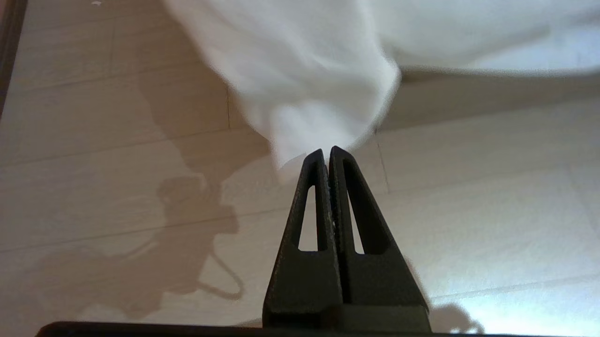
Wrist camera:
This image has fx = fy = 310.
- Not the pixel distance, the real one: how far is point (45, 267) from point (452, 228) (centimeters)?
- approx. 82.0 centimeters
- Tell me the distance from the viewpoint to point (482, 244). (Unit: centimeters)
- approx. 57.0 centimeters
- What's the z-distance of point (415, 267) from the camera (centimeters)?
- approx. 56.8 centimeters
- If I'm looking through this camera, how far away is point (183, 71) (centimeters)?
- approx. 73.4 centimeters
